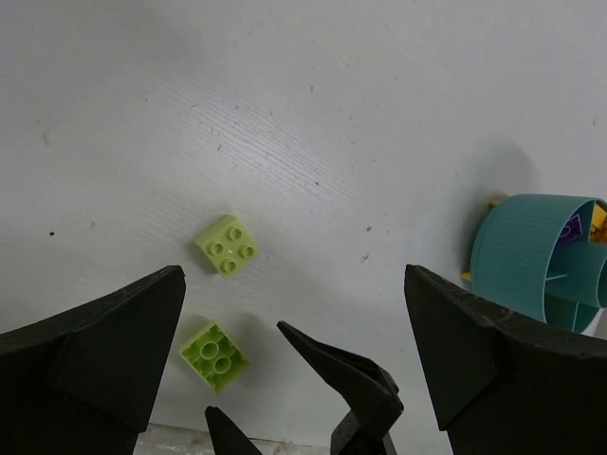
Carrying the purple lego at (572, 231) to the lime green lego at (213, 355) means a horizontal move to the left in the frame.
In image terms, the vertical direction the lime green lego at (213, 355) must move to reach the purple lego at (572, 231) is up.
